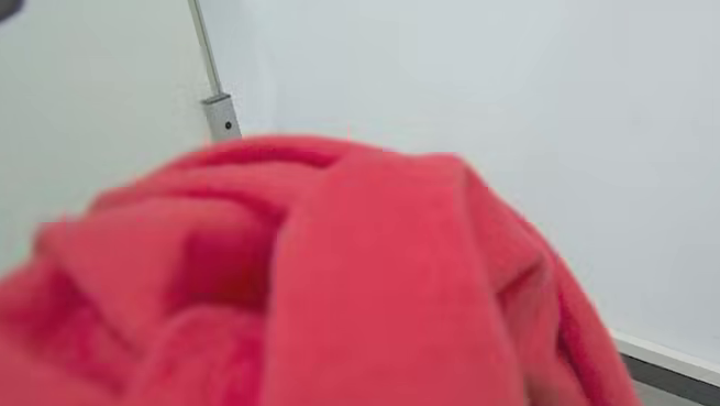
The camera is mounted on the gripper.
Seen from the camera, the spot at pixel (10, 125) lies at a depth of 0.649 metres.
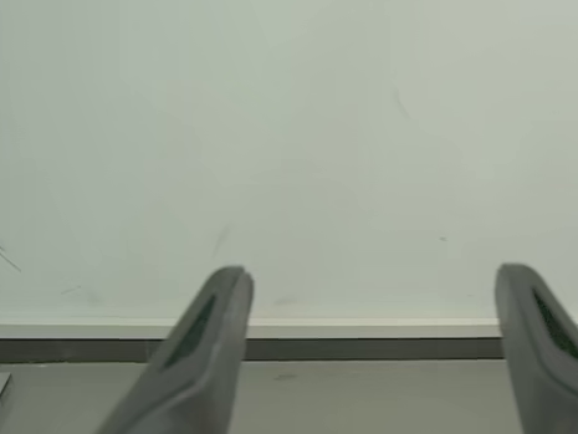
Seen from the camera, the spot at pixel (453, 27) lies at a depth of 0.631 metres.
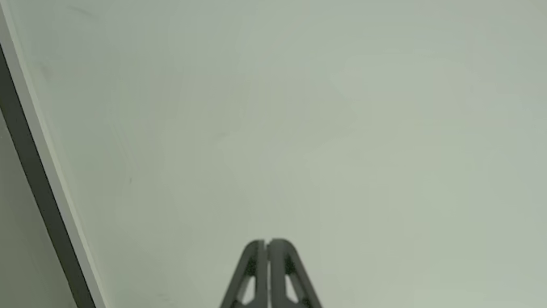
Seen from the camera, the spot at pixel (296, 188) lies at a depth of 0.712 metres.
